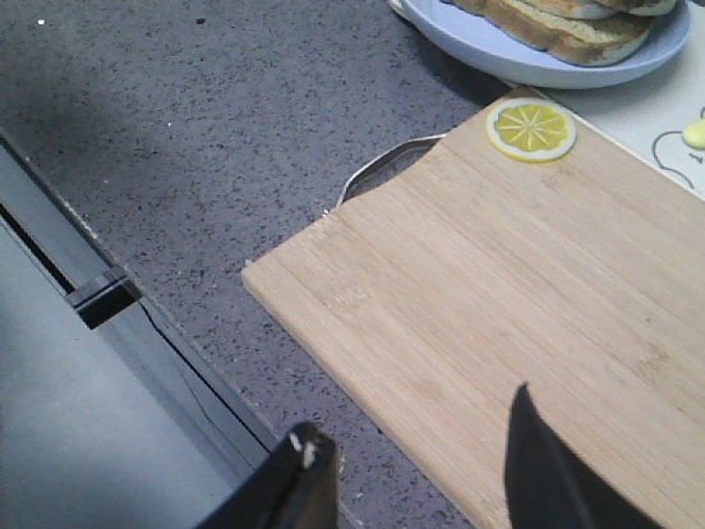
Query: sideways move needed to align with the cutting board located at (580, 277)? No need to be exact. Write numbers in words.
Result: Right: ninety-three millimetres.
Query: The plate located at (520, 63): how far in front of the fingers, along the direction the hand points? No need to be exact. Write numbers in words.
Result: Three hundred twenty-nine millimetres.
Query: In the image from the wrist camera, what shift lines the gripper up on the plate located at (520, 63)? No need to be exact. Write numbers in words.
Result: Right: sixty-eight millimetres, then up: sixty-six millimetres.
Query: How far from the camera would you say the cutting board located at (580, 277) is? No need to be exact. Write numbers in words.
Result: Three hundred fifty-two millimetres.
